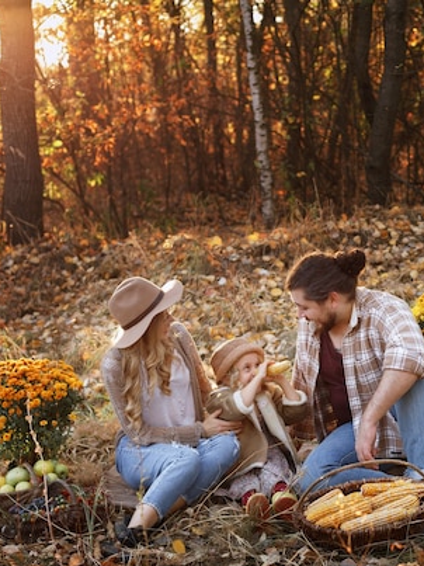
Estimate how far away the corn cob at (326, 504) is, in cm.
396.3
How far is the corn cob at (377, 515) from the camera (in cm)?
382.6
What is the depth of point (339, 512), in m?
3.873
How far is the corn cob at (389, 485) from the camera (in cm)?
400.4
